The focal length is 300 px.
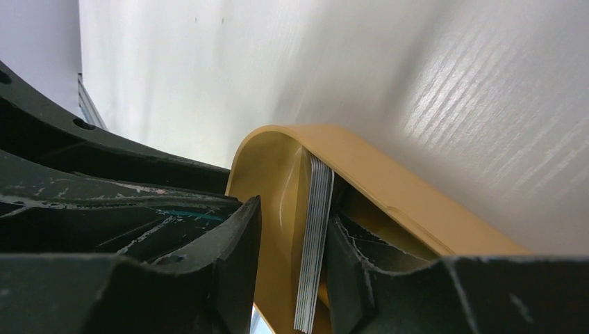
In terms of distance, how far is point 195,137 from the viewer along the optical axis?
0.923ft

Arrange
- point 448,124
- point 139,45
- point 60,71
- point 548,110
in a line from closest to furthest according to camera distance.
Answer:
point 548,110 → point 448,124 → point 139,45 → point 60,71

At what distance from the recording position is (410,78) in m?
0.13

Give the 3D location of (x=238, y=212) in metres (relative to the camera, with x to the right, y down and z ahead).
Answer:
(-0.021, 0.018, 0.119)

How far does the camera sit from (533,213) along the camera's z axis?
0.10m

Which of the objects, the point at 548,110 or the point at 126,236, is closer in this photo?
the point at 548,110

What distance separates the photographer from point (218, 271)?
6.4 cm

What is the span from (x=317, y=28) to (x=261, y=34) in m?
0.05

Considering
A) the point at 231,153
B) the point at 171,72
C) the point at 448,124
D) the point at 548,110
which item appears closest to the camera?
the point at 548,110

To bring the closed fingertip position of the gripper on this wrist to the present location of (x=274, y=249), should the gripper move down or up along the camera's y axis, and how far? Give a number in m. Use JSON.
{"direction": "down", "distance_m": 0.032}

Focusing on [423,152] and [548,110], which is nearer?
[548,110]

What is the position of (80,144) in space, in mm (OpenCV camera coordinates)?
(-94, -10, 132)

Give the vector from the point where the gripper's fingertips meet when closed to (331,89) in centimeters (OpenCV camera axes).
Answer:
(2.2, -5.8, 0.9)

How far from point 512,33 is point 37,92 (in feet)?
0.62

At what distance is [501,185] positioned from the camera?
109 mm

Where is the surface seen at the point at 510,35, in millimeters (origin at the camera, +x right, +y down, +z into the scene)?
(74, -45, 101)

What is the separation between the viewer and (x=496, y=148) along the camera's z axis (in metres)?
0.11

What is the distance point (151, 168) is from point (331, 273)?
10.2 cm

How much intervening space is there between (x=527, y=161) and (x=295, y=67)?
12.2cm

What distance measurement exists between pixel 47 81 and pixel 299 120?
0.68m

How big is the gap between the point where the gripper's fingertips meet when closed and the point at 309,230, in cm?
2.6

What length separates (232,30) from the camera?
0.706 feet

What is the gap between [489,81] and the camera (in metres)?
0.11

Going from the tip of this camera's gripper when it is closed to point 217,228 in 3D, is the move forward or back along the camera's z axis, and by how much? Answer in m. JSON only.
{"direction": "back", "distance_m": 0.049}

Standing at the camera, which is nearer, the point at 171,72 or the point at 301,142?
the point at 301,142

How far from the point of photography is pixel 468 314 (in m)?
0.03

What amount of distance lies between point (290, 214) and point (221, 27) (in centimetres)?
14.9
